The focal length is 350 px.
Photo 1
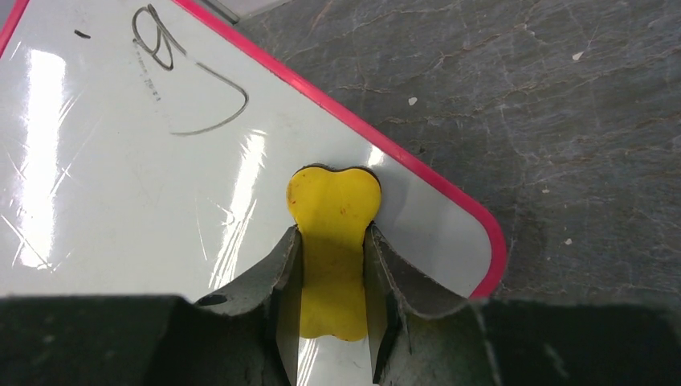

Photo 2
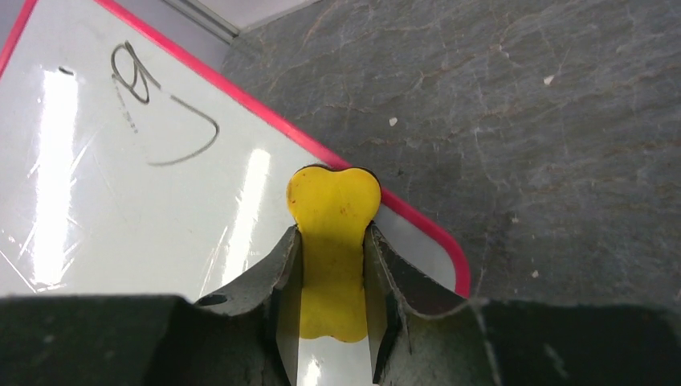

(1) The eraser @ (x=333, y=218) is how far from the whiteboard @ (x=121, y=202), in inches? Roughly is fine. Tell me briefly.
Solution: Just about 5 inches.
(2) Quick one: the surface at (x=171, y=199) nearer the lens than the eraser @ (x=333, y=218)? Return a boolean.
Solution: false
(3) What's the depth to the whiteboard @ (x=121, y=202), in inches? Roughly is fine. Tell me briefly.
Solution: Looks like 7 inches.
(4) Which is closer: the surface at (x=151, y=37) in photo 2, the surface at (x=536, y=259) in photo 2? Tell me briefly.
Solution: The surface at (x=536, y=259) in photo 2 is closer to the camera.
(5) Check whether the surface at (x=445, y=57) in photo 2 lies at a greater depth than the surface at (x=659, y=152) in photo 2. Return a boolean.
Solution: true
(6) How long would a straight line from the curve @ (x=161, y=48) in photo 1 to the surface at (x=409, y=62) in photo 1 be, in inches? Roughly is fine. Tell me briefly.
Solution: approx 7 inches
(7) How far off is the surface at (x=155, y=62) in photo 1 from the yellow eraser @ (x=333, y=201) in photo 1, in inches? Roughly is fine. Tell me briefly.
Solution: That's roughly 5 inches.
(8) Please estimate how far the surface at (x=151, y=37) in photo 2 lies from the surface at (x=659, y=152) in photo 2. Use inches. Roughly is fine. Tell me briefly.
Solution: Around 9 inches.
